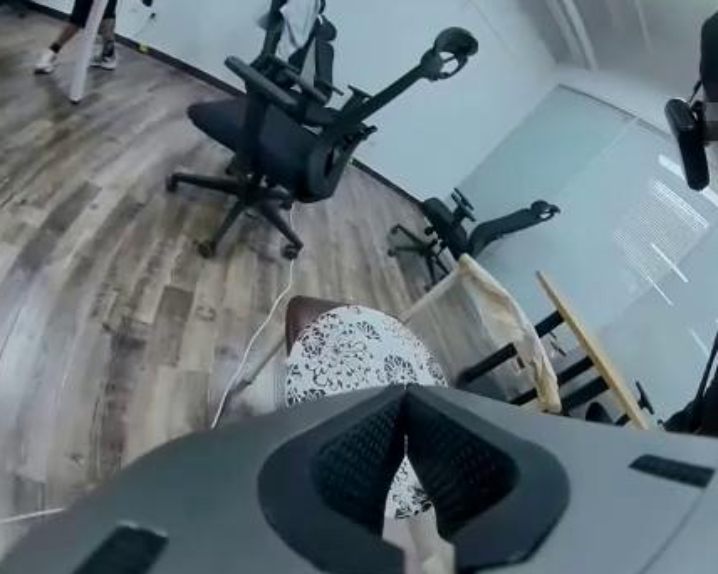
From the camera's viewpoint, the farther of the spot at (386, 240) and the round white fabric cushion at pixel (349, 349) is the spot at (386, 240).
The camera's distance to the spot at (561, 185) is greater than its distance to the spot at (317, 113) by 31 cm.
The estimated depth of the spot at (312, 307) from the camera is 54 cm.
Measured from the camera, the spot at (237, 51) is 162 cm away.
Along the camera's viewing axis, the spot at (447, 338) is 162 cm out.
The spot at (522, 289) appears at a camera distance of 193 cm.
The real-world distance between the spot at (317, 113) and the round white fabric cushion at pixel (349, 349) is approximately 156 cm.
